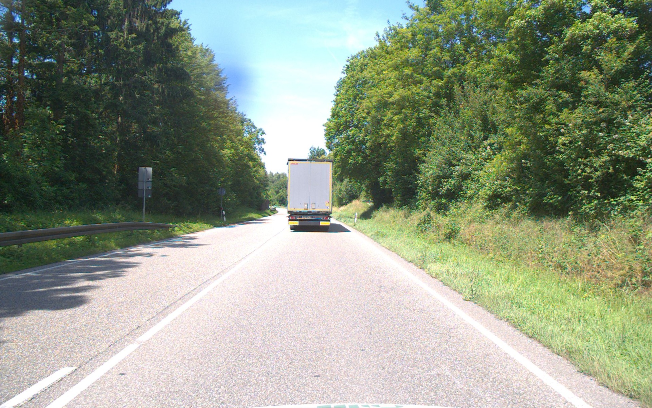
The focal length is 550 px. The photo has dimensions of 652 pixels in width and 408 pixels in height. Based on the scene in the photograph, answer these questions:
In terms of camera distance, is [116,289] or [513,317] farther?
[116,289]

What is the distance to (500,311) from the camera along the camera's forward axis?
792 cm

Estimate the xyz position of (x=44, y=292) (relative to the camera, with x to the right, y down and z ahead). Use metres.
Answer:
(-4.93, 1.51, 9.44)

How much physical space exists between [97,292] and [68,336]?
10.7 ft

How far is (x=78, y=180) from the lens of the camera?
3053 centimetres

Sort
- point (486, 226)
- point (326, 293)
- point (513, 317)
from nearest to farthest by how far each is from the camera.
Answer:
1. point (513, 317)
2. point (326, 293)
3. point (486, 226)

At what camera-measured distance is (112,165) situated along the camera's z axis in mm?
34942

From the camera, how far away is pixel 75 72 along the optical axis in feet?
118

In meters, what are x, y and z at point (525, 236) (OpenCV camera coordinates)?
(5.98, 1.05, 16.85)

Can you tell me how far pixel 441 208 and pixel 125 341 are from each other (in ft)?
88.0

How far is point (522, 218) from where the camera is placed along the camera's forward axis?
19.2 metres

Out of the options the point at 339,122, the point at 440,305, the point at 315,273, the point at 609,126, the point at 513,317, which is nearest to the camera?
the point at 513,317

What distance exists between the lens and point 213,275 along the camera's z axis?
1209 centimetres

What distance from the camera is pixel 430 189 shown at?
32.7 metres

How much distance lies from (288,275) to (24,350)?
6.84m

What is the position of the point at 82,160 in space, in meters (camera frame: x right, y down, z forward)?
(-13.90, -2.15, 30.60)

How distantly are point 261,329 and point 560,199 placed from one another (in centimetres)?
1257

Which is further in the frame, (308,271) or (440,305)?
(308,271)

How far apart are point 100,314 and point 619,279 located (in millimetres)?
9300

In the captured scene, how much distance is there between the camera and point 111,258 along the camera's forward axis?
15540mm

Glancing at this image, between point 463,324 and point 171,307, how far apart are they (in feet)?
14.1

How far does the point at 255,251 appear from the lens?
1817 centimetres

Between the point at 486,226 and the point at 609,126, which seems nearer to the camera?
the point at 609,126
